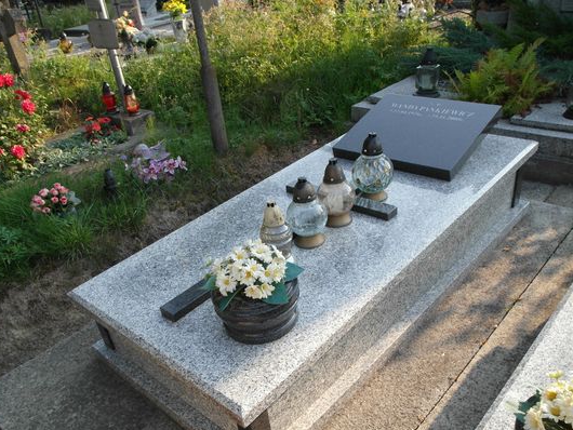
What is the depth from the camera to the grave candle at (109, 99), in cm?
425.7
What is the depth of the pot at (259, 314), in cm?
135.4
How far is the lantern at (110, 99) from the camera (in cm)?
425.7
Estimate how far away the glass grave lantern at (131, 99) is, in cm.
416.9
